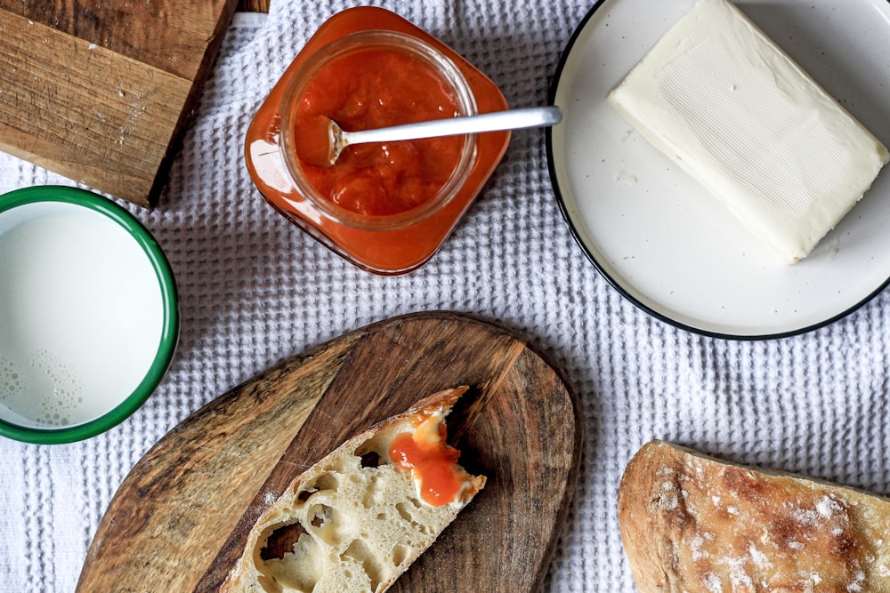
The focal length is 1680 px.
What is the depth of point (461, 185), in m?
0.676
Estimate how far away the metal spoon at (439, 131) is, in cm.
65.3
